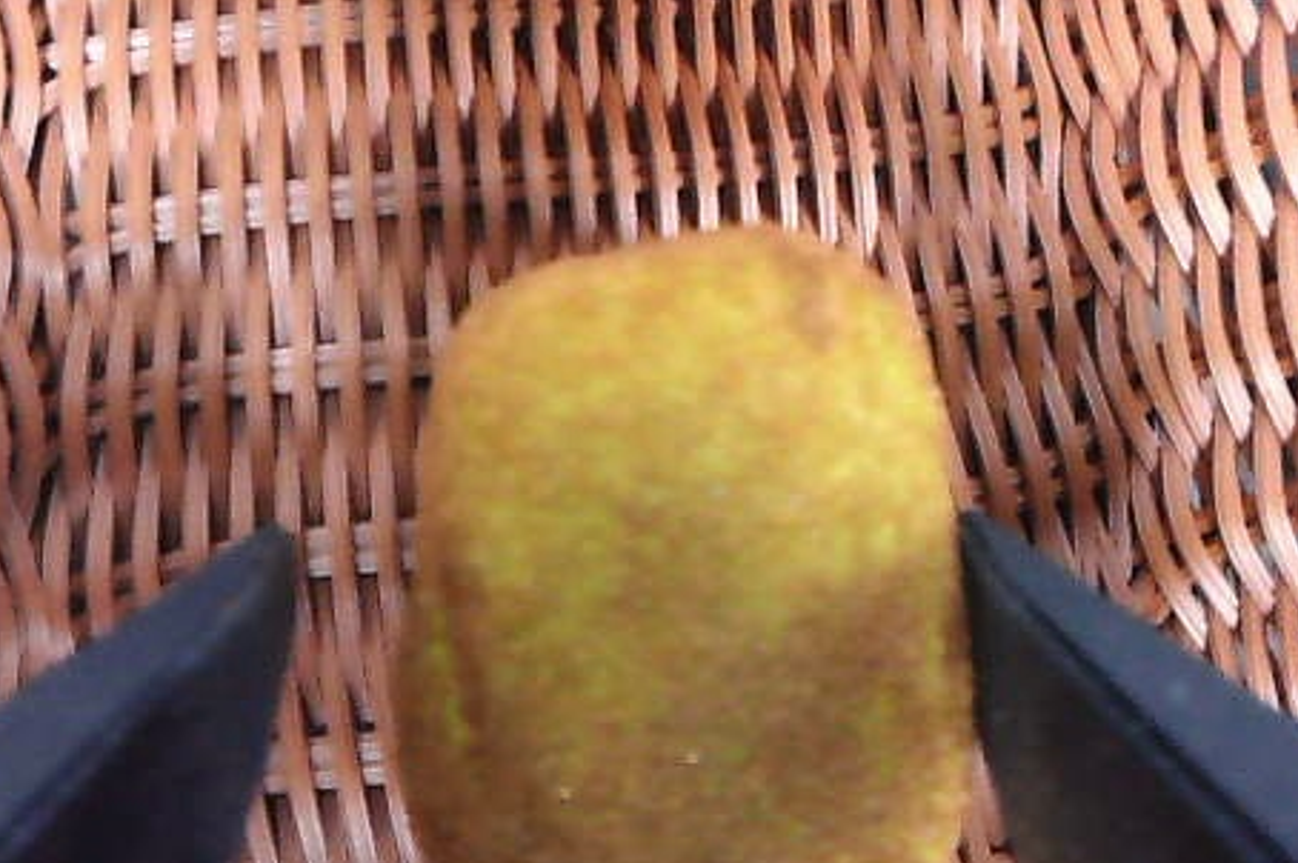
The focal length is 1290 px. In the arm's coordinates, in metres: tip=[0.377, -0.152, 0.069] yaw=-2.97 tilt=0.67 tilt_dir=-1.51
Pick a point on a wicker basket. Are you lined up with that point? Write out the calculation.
Wicker basket: at (112, 164)
Where the gripper would land if lowered straight down: (638, 556)
Offset right in the picture: about -0.062 m
Offset up in the picture: about 0.050 m
Picture right, in the arm's axes = (cos(yaw), sin(yaw)) = (cos(-2.97), sin(-2.97)) = (-0.985, -0.171)
Picture up, in the arm's axes = (-sin(yaw), cos(yaw)) = (0.171, -0.985)
Move = offset right * picture right + offset up * picture up = -0.062 * (-0.985, -0.171) + 0.050 * (0.171, -0.985) = (0.070, -0.039) m
Target = tip + move = (0.377, -0.152) + (0.070, -0.039) = (0.447, -0.191) m
Length of the move = sqrt(0.070^2 + (-0.039)^2) = 0.080 m
Lined up (within 0.02 m)? 0.080 >= 0.02, so no
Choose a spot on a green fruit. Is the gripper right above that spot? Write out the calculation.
Green fruit: at (684, 687)
Where the gripper would land if lowered straight down: (638, 556)
Offset right in the picture: about 0.002 m
Offset up in the picture: about -0.011 m
Picture right, in the arm's axes = (cos(yaw), sin(yaw)) = (cos(-2.97), sin(-2.97)) = (-0.985, -0.171)
Picture up, in the arm's axes = (-sin(yaw), cos(yaw)) = (0.171, -0.985)
Move = offset right * picture right + offset up * picture up = 0.002 * (-0.985, -0.171) + (-0.011) * (0.171, -0.985) = (-0.004, 0.010) m
Target = tip + move = (0.377, -0.152) + (-0.004, 0.010) = (0.373, -0.142) m
Length of the move = sqrt((-0.004)^2 + 0.010^2) = 0.011 m
Lined up (within 0.02 m)? 0.011 < 0.02, so yes
